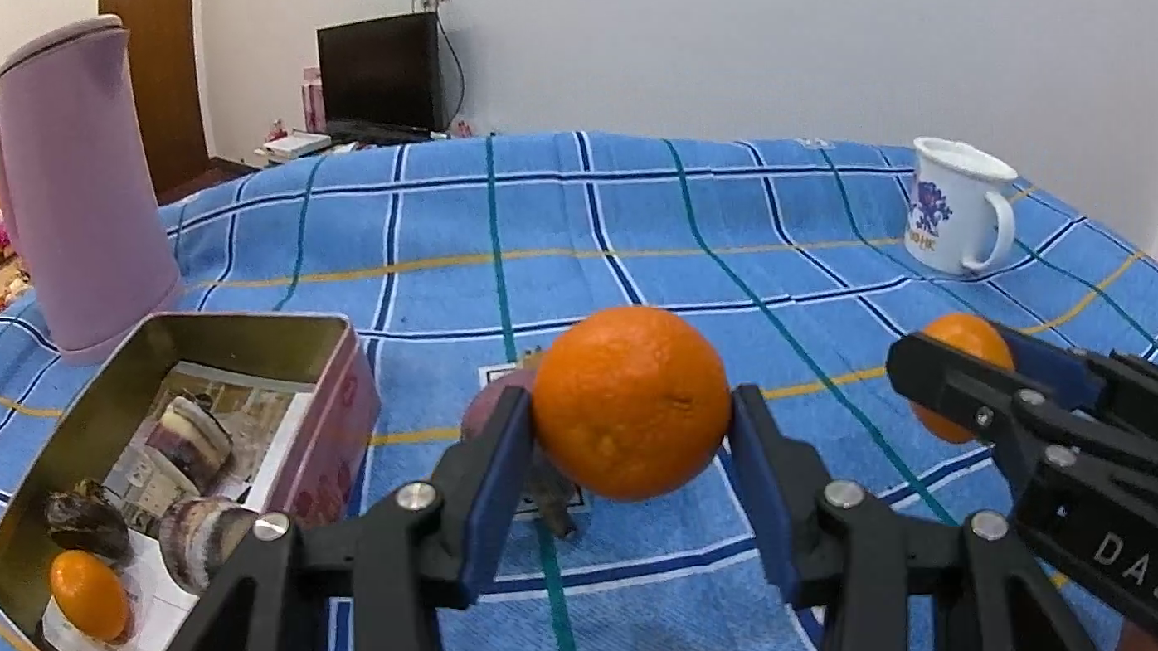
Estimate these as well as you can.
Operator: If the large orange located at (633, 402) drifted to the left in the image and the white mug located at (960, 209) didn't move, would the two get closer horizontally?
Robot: no
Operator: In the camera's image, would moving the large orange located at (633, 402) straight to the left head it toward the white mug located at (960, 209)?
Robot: no
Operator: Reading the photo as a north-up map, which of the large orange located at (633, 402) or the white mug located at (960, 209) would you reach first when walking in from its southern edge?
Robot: the large orange
